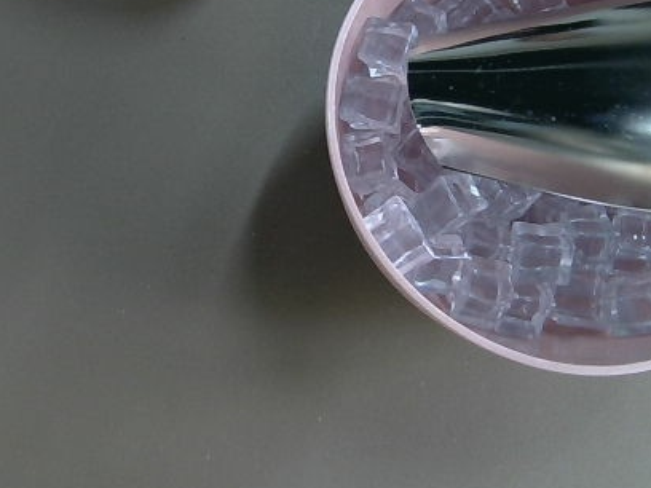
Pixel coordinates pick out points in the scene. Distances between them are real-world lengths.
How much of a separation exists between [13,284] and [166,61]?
0.442 feet

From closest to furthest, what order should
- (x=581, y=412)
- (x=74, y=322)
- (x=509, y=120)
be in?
1. (x=509, y=120)
2. (x=74, y=322)
3. (x=581, y=412)

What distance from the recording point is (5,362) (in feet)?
1.126

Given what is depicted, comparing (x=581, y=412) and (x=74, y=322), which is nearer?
(x=74, y=322)

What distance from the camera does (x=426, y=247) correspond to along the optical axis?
0.307 m

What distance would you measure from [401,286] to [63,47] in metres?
0.220

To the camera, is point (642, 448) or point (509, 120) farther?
point (642, 448)

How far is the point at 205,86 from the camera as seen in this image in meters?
0.376

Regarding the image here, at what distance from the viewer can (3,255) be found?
0.351m

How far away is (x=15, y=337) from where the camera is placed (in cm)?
34.5

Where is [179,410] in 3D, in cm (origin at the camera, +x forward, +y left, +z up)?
(34.9, 6.8, -7.8)

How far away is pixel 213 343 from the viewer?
14.01 inches

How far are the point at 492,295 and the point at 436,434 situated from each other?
0.270 ft

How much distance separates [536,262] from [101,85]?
22.9 centimetres

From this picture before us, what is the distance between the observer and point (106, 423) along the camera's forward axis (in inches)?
13.55

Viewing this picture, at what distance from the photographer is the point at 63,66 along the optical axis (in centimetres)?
36.9

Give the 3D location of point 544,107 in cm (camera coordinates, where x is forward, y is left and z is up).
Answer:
(29.4, -8.8, 5.5)

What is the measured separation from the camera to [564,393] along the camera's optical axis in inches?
14.67

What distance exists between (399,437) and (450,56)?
0.588 ft

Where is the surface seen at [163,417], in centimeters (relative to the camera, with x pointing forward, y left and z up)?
(34.8, 7.5, -8.0)

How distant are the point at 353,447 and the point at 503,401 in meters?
0.077

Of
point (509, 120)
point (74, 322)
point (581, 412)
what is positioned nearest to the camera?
point (509, 120)

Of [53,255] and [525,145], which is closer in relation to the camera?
[525,145]
